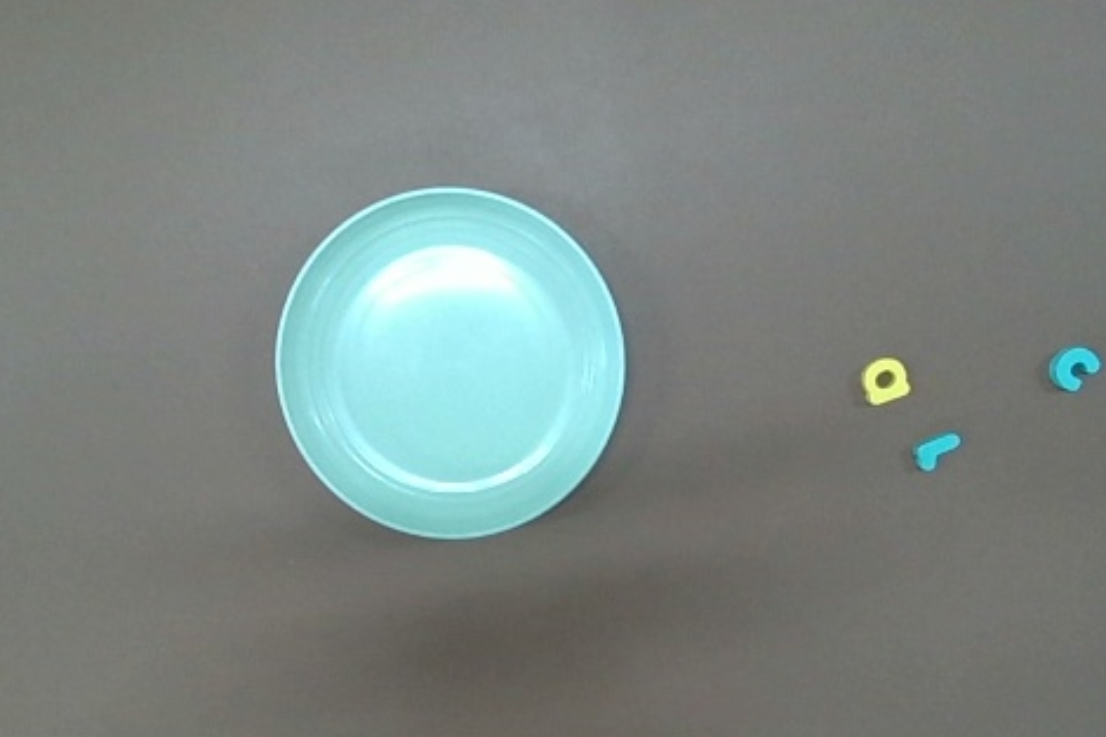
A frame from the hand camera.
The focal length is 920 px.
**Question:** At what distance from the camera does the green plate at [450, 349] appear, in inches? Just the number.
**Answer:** 21.0

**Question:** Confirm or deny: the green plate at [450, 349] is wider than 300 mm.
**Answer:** Nope.

